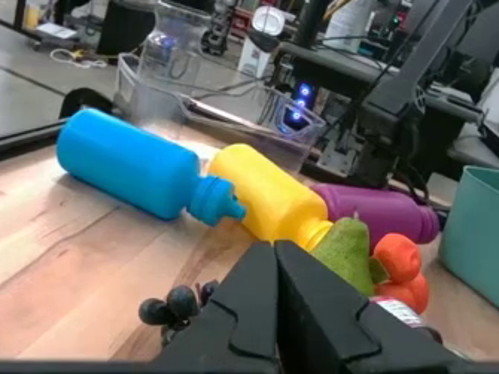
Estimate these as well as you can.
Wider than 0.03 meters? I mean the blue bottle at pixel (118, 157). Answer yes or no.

Yes

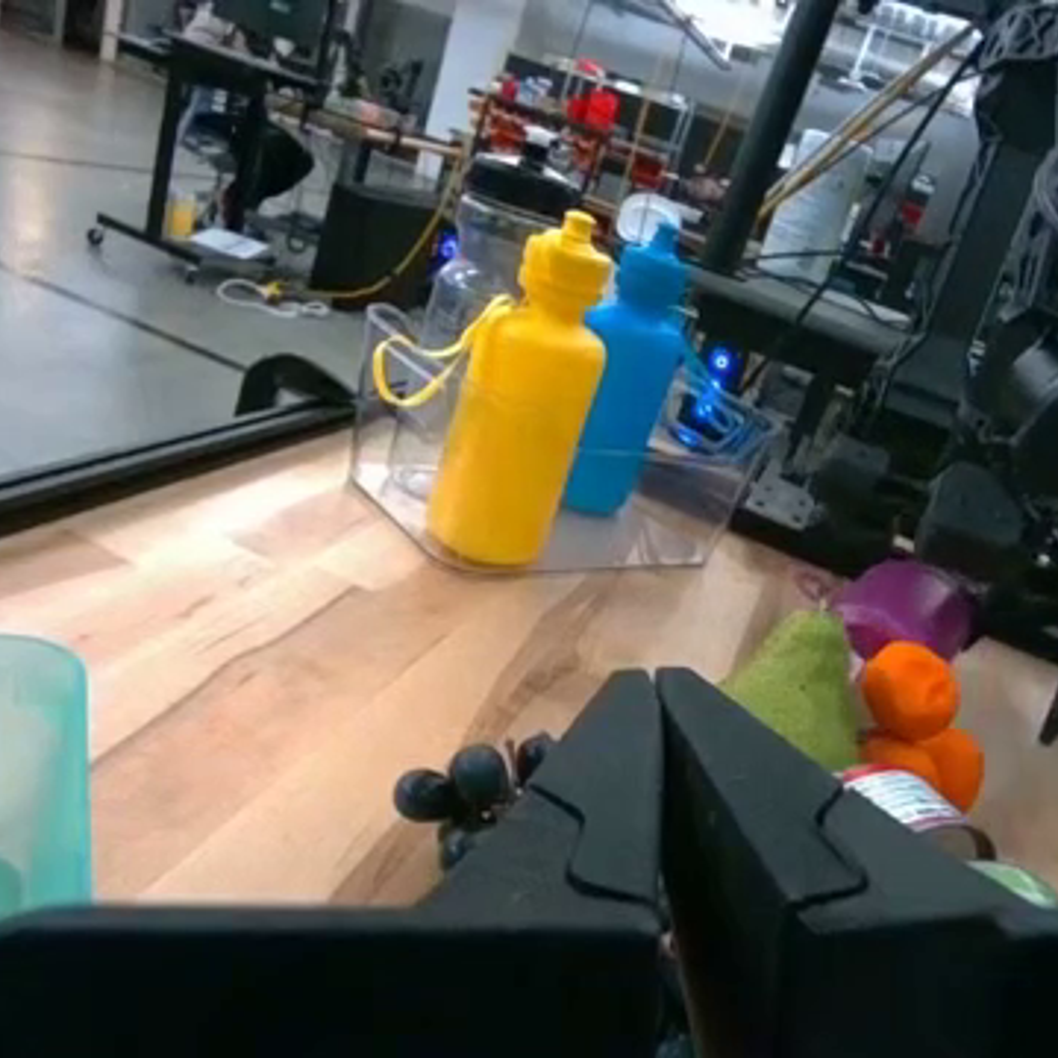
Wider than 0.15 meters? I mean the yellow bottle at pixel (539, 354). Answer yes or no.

No

